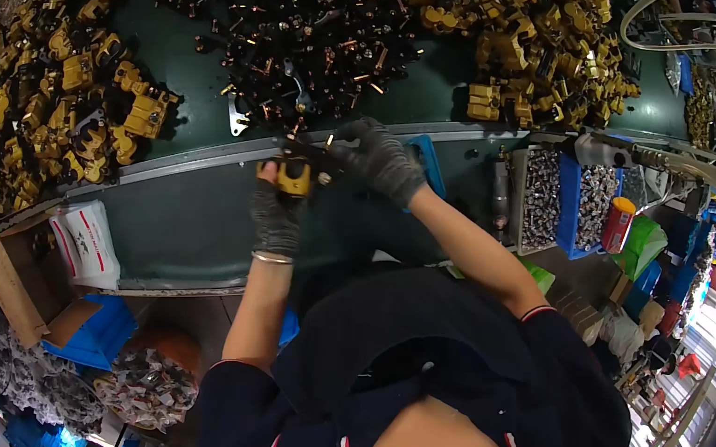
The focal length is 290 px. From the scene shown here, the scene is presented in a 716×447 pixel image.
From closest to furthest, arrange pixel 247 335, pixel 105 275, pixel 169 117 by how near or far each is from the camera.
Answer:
pixel 247 335
pixel 169 117
pixel 105 275

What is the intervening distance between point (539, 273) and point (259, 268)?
86.6cm

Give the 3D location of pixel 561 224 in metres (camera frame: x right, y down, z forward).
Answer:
(0.470, 0.010, 0.539)

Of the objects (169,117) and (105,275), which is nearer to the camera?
(169,117)

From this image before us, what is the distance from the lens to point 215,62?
0.425 m

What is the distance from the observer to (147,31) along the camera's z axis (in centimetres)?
35.8

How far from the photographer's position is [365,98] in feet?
1.610

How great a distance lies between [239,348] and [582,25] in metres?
0.821

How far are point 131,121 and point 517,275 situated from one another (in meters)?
0.653

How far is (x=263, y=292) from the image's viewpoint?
358mm

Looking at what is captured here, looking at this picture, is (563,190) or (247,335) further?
(563,190)

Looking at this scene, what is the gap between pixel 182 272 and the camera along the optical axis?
1.807ft

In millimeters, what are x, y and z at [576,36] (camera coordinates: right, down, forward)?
(450, -361, 350)

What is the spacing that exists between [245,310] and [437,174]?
1.343 feet

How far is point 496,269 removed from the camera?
1.083 feet

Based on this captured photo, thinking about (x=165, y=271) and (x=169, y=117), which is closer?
(x=169, y=117)

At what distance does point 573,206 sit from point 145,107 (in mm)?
858

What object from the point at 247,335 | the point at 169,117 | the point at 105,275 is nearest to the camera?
the point at 247,335

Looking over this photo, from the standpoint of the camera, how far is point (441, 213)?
0.366 meters

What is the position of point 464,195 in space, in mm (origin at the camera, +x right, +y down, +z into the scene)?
(227, -57, 577)

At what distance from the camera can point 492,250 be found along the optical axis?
13.33 inches

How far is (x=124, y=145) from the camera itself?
0.395 metres

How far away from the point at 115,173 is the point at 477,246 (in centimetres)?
68.3
